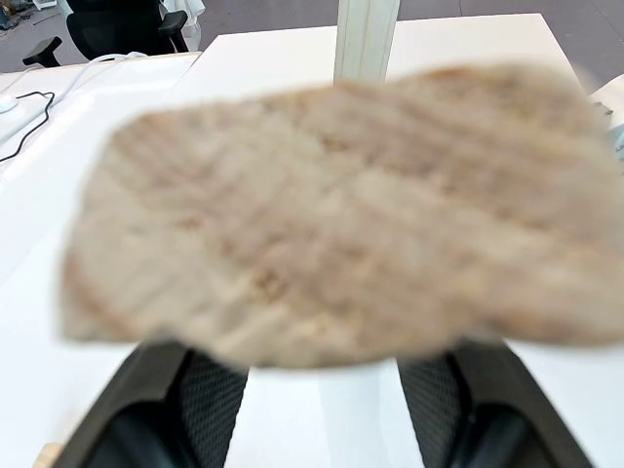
In this image, the depth of the spot at pixel (18, 403) is roughly 262 mm.
In this image, the depth of the spot at pixel (14, 381) is roughly 275 mm.
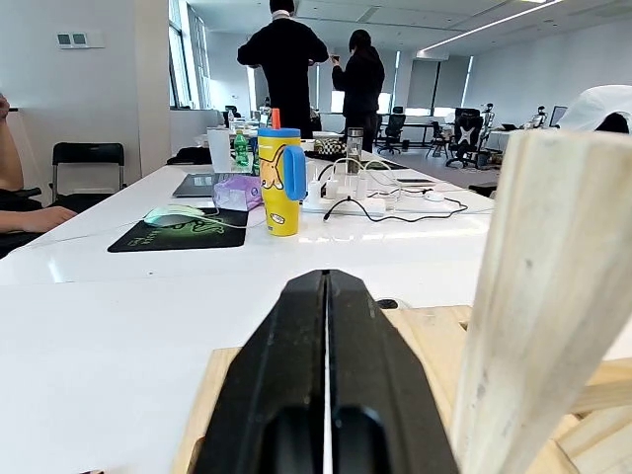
In this image, the depth of the spot at pixel (576, 355) is roughly 76 mm.
In this image, the depth of the spot at pixel (17, 413) is roughly 250 mm.
